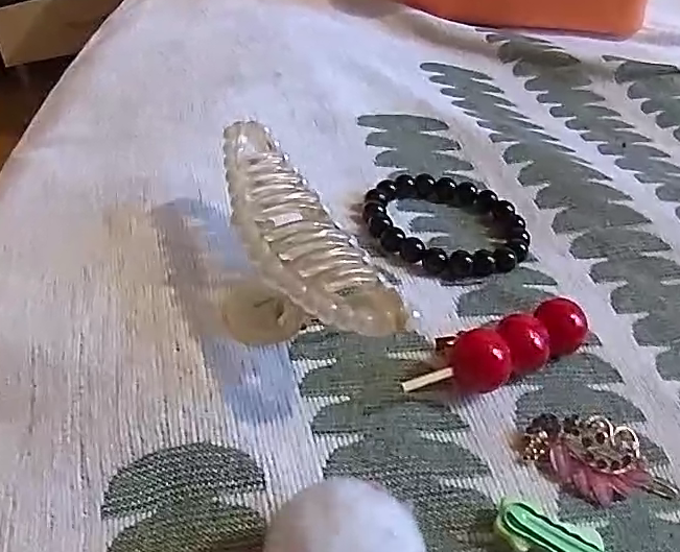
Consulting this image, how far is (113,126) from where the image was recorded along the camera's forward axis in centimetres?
33.3

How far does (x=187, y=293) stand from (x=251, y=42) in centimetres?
24.4

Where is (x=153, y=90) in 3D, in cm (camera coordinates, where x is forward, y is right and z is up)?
(36.2, -10.6, 11.4)

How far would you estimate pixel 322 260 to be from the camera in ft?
0.59

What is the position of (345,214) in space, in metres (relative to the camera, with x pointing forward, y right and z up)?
(0.260, 0.002, 0.025)

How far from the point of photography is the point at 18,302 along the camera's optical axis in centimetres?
22.8

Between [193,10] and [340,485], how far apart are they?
0.45 m

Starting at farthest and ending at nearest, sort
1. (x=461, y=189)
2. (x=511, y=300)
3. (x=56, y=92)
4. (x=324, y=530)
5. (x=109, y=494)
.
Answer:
1. (x=56, y=92)
2. (x=461, y=189)
3. (x=511, y=300)
4. (x=109, y=494)
5. (x=324, y=530)

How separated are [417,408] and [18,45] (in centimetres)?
158.7

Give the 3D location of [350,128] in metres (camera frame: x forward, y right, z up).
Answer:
(0.311, 0.006, 0.072)

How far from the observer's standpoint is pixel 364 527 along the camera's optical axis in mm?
117

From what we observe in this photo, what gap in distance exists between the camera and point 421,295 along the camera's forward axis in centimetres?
22.7

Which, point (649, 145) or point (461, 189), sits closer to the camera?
point (461, 189)

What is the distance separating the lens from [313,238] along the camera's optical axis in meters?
0.19

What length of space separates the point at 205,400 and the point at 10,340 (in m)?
0.09

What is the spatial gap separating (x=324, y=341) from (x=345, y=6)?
34.8cm

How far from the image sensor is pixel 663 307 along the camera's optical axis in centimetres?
22.8

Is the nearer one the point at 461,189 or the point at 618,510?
the point at 618,510

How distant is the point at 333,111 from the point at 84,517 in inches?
9.22

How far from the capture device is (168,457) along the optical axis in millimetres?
167

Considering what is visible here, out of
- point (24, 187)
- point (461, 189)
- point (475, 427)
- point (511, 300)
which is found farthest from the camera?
point (24, 187)

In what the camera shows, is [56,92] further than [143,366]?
Yes

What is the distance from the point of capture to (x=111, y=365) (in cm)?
19.4
